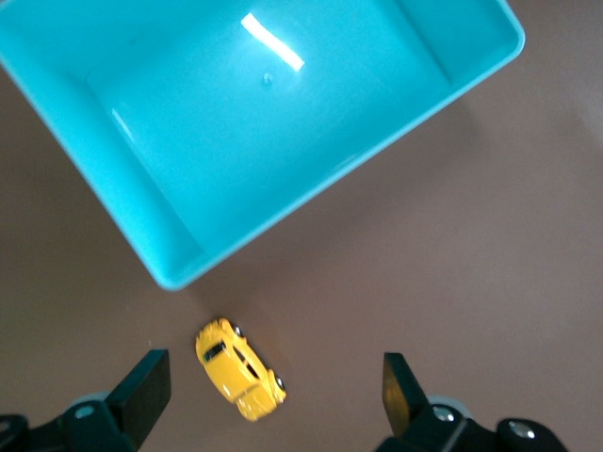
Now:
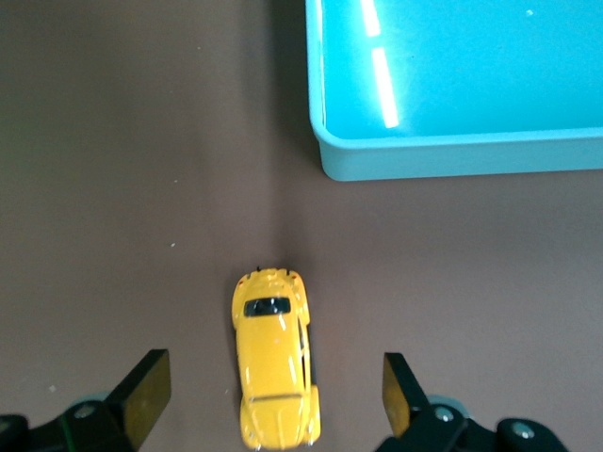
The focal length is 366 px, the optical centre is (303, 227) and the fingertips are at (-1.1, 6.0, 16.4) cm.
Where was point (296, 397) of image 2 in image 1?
[257, 386]
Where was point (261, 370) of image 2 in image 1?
[230, 383]
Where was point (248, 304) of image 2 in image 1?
[205, 355]
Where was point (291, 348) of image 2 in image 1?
[238, 364]
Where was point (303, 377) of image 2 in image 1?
[254, 374]
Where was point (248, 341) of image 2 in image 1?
[216, 372]
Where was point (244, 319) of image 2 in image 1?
[208, 363]
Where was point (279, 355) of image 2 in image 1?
[234, 371]
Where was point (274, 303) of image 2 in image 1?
[217, 347]
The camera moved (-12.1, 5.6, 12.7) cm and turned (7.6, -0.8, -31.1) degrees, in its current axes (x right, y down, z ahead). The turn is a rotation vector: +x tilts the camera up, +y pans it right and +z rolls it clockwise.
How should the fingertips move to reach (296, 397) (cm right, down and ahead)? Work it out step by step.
In image 1: (257, 386)
Lens distortion: small
Corrected for the turn = (257, 386) rotated by (-7.6, 0.8, 31.1) degrees = (166, 395)
Parallax in x = 166 - 296 = -130 px
Pixels from centre = 166 - 303 = -137 px
Depth = (focal length * move right - pixels from centre * move ahead) / parallax = (366 * (-12.1) - (-137) * 12.7) / (-130) = (-4428.6 - (-1739.9)) / (-130) = -2688.7 / (-130) = 20.7 cm
Right of the camera = (x - centre x) * depth / focal length = (296 - 303) * 20.7 / 366 = -0.4 cm
Down from the camera = (y - centre y) * depth / focal length = (397 - 227) * 20.7 / 366 = 9.6 cm
Offset = (right, down, depth) - fingertips = (-0.4, 9.6, 20.7) - (-1.1, 6.0, 16.4) = (0.7, 3.6, 4.3) cm
Is that point where the fingertips would close? no
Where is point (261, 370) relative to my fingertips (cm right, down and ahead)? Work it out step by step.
In image 1: (230, 383)
Lens distortion: small
Corrected for the turn = (230, 383) rotated by (-7.6, 0.8, 31.1) degrees = (144, 377)
Parallax in x = 144 - 261 = -117 px
Pixels from centre = 144 - 303 = -159 px
Depth = (focal length * move right - pixels from centre * move ahead) / parallax = (366 * (-12.1) - (-159) * 12.7) / (-117) = (-4428.6 - (-2019.3)) / (-117) = -2409.3 / (-117) = 20.6 cm
Right of the camera = (x - centre x) * depth / focal length = (261 - 303) * 20.6 / 366 = -2.4 cm
Down from the camera = (y - centre y) * depth / focal length = (370 - 227) * 20.6 / 366 = 8.0 cm
Offset = (right, down, depth) - fingertips = (-2.4, 8.0, 20.6) - (-1.1, 6.0, 16.4) = (-1.3, 2.0, 4.2) cm
Is that point where the fingertips would close? no
